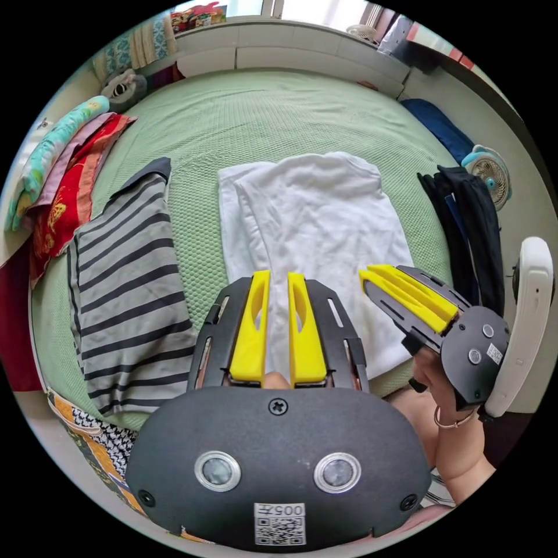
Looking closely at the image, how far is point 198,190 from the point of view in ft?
0.746

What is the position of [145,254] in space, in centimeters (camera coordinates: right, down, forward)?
(-17.4, -3.6, 16.5)

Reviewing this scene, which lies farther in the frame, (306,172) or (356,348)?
(306,172)

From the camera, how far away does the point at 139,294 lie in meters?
0.163

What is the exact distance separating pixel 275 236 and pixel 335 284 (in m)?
0.112

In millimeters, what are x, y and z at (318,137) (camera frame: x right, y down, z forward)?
(89, -335, 282)

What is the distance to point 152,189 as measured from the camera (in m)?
0.171

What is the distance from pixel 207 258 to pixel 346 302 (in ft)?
0.687

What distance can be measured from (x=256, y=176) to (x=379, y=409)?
300 mm

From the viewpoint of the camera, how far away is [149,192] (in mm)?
171

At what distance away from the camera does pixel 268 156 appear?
0.835 ft

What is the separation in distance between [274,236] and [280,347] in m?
0.152

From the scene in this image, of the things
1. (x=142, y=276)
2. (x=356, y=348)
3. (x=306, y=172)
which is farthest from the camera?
(x=306, y=172)

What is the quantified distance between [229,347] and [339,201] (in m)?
0.277

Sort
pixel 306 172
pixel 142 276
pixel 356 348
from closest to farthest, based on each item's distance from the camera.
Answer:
pixel 356 348
pixel 142 276
pixel 306 172

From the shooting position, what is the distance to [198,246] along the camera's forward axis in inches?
8.23

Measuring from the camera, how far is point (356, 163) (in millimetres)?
254

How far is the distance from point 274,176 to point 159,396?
1.274 feet

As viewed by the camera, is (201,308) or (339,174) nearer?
(201,308)

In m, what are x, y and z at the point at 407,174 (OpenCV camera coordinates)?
(0.332, -0.282, 0.291)

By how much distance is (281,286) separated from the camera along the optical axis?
0.715 feet

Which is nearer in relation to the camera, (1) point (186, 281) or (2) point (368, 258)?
(1) point (186, 281)

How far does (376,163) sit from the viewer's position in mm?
285
